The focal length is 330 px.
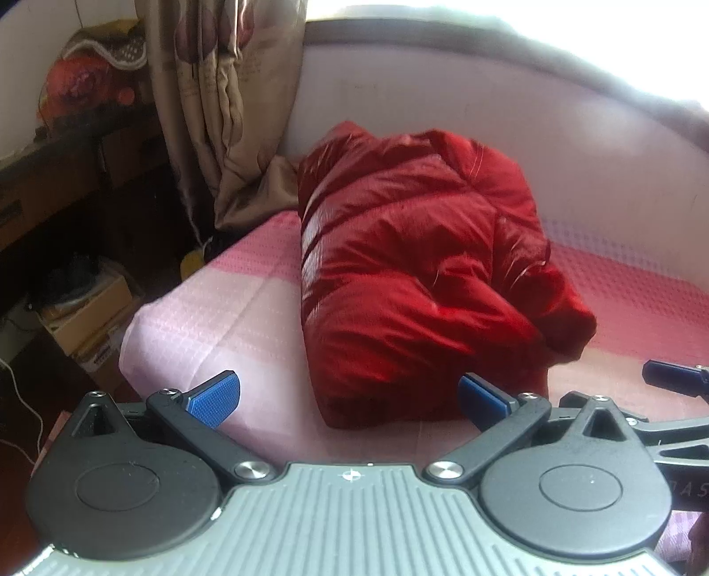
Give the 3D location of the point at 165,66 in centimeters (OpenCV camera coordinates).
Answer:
(-43.8, -53.7, 54.2)

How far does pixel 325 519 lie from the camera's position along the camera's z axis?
0.048 meters

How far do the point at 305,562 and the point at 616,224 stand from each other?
0.718 metres

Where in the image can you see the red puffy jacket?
(421, 266)

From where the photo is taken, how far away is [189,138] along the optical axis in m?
0.684

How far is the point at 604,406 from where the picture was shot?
7.5 cm

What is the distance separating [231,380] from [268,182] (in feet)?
1.799

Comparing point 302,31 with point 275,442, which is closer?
point 275,442

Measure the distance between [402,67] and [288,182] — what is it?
31.1 cm

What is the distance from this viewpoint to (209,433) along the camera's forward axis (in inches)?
2.90

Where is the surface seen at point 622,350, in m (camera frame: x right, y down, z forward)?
(0.393, 0.081, 0.355)

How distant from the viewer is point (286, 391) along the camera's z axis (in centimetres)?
29.5

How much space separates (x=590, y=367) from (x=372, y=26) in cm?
64.8

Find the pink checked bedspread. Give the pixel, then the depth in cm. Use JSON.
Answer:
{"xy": [222, 310], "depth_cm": 38.4}

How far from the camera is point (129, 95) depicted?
57.3 cm

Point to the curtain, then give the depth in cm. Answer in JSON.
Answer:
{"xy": [222, 111], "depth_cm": 65.7}

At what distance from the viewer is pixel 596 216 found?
1.632ft

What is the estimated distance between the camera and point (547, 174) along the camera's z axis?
0.496 m

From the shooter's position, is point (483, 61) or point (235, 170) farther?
point (235, 170)

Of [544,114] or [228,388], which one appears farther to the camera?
[544,114]
